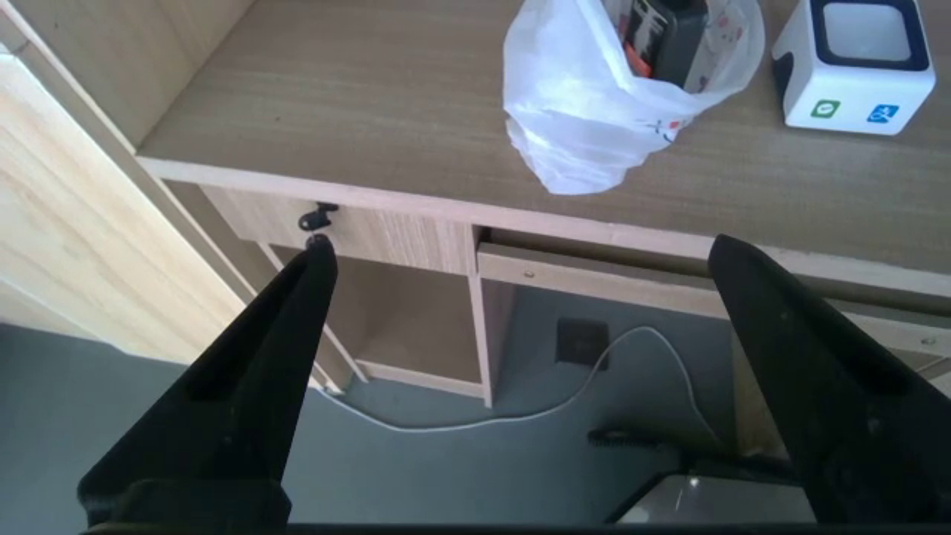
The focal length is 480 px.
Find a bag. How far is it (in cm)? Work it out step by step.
Position in the image: (596, 116)
Edge pixels: (504, 97), (725, 97)
Apparent size = 725 - 504 = 221 px
Real size ≈ 16.6 cm
Distance from the camera = focal length · real size / apparent size = 480 · 16.6 / 221 = 36.1 cm
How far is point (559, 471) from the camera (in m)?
0.954
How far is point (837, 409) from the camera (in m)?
0.083
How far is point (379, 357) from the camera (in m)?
0.969
